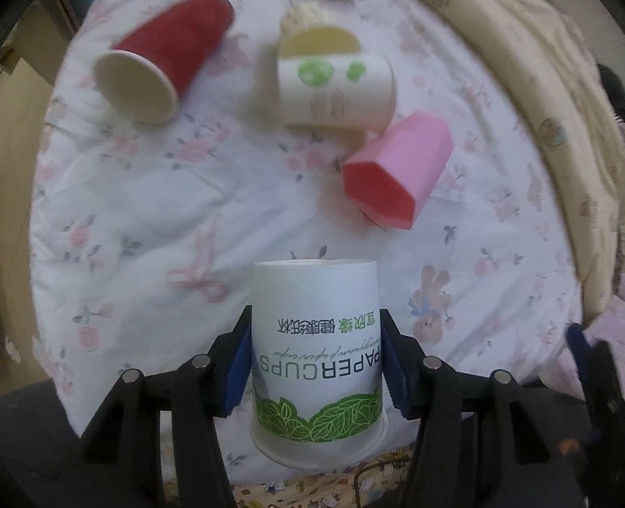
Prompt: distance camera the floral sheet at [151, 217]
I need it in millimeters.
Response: 162

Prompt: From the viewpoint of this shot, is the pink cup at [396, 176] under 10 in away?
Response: Yes

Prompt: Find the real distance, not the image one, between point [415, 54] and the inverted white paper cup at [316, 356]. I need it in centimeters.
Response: 34.5

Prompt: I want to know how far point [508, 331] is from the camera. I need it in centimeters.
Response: 23.6

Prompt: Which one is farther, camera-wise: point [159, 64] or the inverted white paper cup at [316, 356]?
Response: point [159, 64]

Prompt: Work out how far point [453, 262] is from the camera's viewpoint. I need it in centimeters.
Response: 22.3

